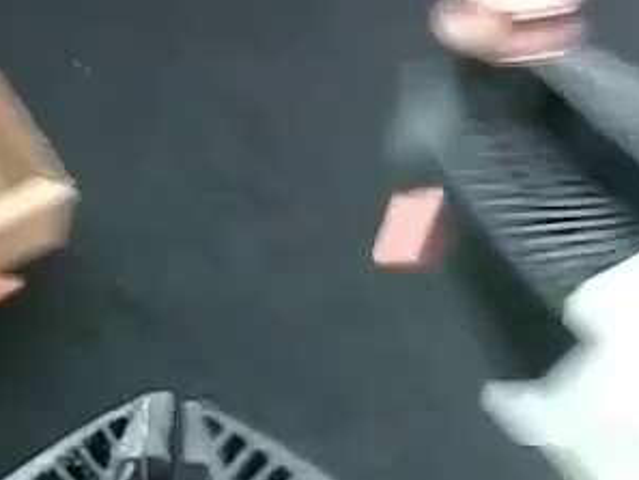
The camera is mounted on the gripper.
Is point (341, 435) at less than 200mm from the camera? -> Nope
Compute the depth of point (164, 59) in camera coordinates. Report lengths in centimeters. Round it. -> Looks like 46cm.
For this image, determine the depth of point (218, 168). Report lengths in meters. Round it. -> 0.43m.
